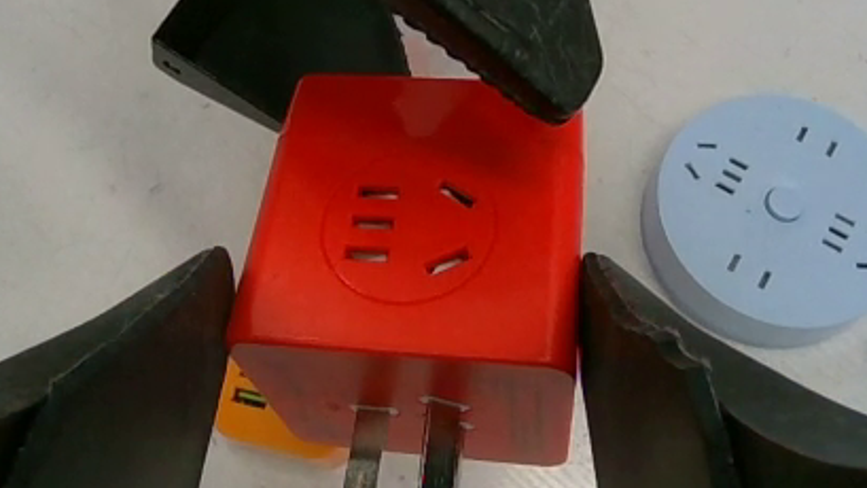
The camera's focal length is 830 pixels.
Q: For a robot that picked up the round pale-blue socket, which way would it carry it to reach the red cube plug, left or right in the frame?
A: left
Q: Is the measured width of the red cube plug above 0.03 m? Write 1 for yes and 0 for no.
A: 1
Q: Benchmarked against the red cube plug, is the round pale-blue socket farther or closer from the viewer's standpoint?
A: farther
